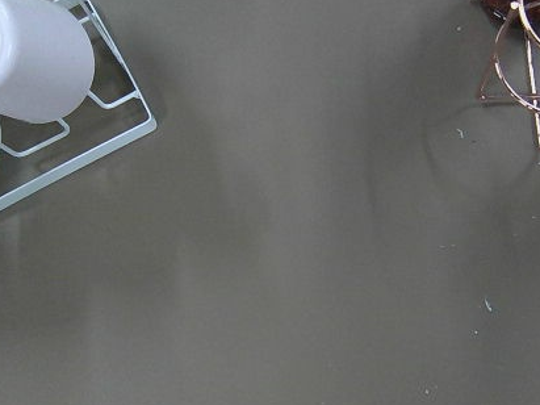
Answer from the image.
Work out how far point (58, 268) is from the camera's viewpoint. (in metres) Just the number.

0.446

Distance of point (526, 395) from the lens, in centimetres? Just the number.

37.9

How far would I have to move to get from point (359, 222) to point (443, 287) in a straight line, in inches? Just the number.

2.9

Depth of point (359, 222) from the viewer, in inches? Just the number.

16.9

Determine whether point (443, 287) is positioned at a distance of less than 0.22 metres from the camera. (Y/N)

N

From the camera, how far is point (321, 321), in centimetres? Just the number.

41.1

